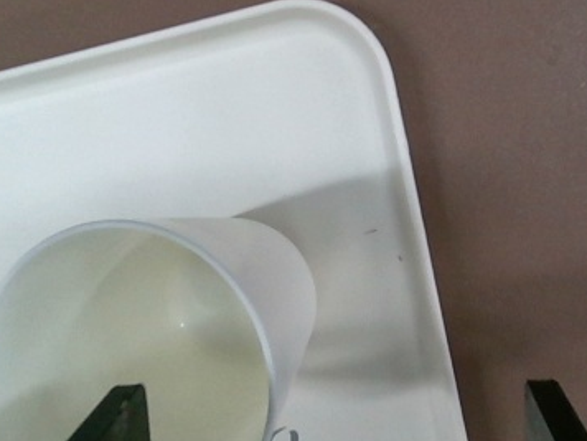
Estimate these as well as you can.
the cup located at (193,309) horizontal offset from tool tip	6 cm to the left.
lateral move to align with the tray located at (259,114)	3 cm to the left.
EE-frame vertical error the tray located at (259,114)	7 cm up.
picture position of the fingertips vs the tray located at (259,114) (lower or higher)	Lower.
